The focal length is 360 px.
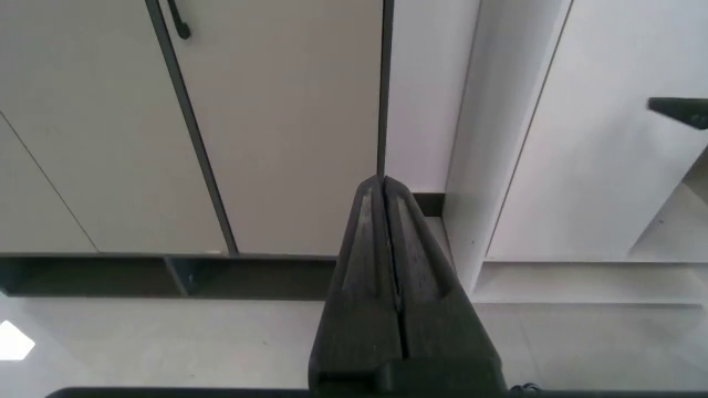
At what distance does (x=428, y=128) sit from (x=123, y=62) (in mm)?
442

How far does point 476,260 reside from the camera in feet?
1.694

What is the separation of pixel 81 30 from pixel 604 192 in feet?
1.892

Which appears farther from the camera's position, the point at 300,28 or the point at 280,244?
the point at 280,244

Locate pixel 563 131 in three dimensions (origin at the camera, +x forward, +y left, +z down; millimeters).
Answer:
(381, -224, -79)

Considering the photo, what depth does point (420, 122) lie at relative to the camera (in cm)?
60.8

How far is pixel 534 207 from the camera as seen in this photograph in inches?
17.58

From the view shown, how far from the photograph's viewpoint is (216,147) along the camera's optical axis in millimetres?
398

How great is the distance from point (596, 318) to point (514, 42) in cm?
43.7

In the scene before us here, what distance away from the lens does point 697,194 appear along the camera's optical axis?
58.1 cm

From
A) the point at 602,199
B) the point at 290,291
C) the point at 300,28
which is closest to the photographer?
the point at 300,28

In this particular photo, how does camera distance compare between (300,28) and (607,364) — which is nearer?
(300,28)

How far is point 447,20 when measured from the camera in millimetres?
510

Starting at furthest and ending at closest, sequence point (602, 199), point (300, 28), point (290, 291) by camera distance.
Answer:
point (290, 291)
point (602, 199)
point (300, 28)

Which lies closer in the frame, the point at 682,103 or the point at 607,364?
the point at 682,103

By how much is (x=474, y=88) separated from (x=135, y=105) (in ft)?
1.410

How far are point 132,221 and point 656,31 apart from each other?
0.605 metres

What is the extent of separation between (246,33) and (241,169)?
0.150 meters

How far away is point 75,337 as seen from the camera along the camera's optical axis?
53.7 cm

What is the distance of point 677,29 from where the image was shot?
316 millimetres

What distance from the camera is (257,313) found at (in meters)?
0.566

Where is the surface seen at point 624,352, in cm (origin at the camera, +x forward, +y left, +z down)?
(51.8, -39.3, 21.3)

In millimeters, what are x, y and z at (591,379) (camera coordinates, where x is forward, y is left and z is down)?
(491, -327, 239)
